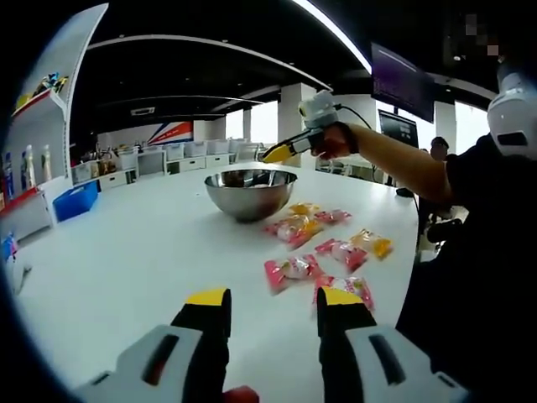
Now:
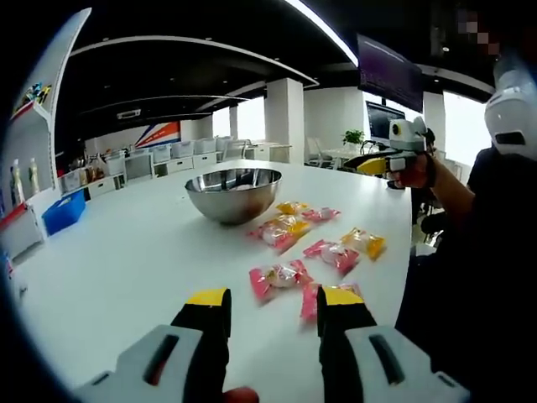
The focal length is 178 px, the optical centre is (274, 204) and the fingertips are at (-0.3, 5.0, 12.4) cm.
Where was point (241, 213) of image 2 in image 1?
[257, 210]
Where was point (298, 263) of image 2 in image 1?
[311, 257]
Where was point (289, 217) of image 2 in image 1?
[302, 217]
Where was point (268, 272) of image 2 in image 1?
[282, 263]
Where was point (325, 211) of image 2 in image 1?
[337, 213]
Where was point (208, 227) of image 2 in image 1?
[224, 222]
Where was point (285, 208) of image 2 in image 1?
[298, 209]
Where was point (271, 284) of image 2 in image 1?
[285, 275]
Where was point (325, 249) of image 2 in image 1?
[335, 247]
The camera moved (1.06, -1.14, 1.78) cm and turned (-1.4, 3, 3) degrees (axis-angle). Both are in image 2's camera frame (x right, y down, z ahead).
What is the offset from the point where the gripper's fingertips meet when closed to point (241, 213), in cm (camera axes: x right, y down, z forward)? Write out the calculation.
Match in image 1: (257, 210)
Lens distortion: small
With the camera's turn undone = (257, 210) rotated by (1.4, -3, -3) degrees = (248, 207)
Disparity in x = 248 - 241 = 7 px, too small to triangulate
Estimated depth ≈ 29.9 cm
Right of the camera ≈ -5.7 cm
Down from the camera ≈ 1.5 cm
Offset = (right, down, depth) - fingertips = (-5.7, 1.5, 29.9) - (-0.3, 5.0, 12.4) = (-5.4, -3.5, 17.5) cm
Between the fingers? no
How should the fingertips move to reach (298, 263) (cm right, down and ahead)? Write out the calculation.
Match in image 1: (311, 257)
Lens distortion: small
With the camera's turn undone = (311, 257) rotated by (1.4, -3, -3) degrees = (304, 250)
Disparity in y = 250 - 263 = -13 px
Pixels from centre = 250 - 204 = 46 px
Depth = (focal length * move down - pixels from centre * move ahead) / disparity = (178 * (-1.14) - 46 * 1.78) / (-13) = (-202.92 - 81.88) / (-13) = -284.8 / (-13) = 21.9 cm
Right of the camera ≈ 3.2 cm
Down from the camera ≈ 7.6 cm
Offset = (right, down, depth) - fingertips = (3.2, 7.6, 21.9) - (-0.3, 5.0, 12.4) = (3.5, 2.6, 9.5) cm
Between the fingers? no
